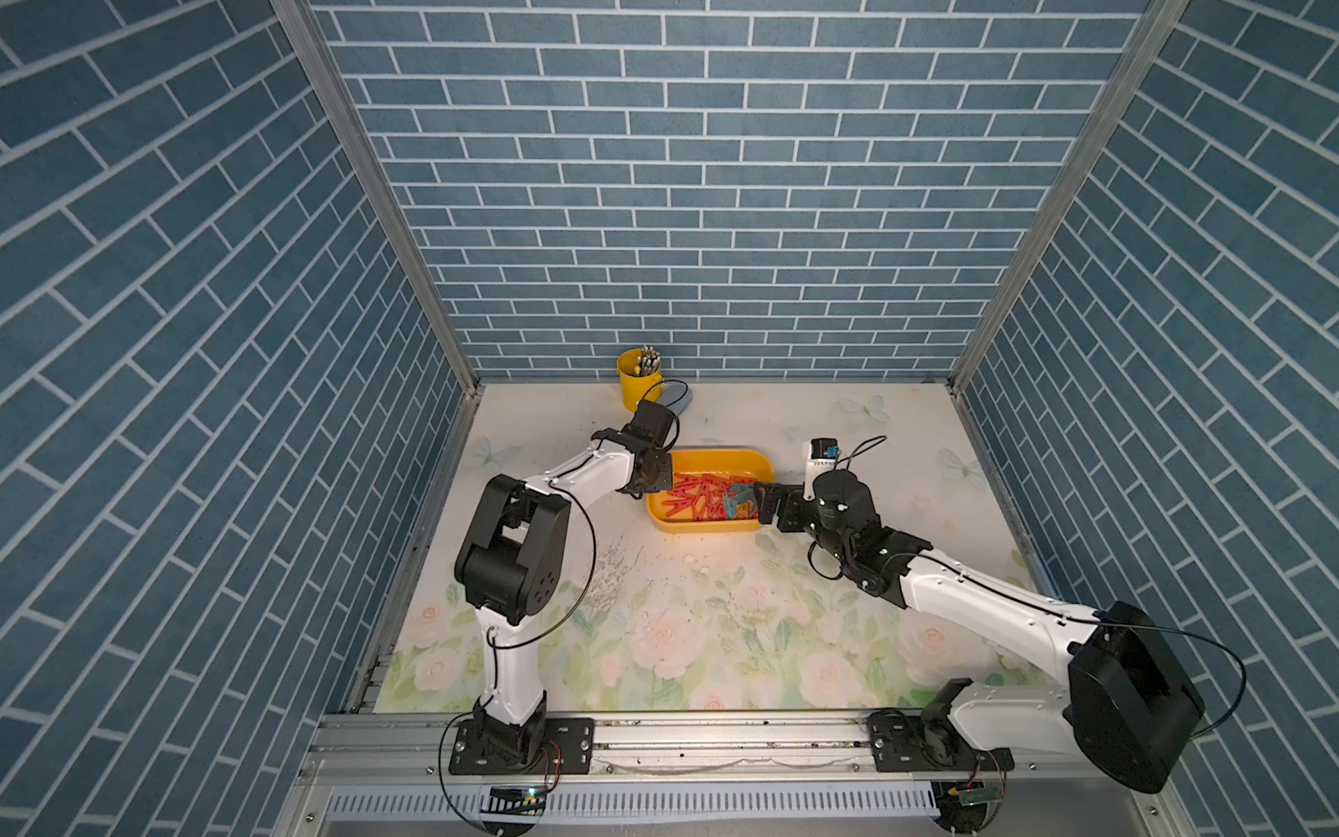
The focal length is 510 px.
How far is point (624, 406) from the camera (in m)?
1.179
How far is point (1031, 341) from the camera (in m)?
1.014
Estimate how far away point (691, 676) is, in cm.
81.9
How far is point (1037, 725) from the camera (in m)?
0.522
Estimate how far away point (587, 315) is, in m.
1.123
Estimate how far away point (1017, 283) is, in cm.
104.9
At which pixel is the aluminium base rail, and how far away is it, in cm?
(805, 773), 73.8 cm
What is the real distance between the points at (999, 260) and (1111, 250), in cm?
22.7
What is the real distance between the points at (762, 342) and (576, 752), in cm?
86.8
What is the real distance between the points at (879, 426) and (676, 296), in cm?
53.7
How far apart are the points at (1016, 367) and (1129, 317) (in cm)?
27.7
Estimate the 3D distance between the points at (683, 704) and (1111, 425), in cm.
80.8
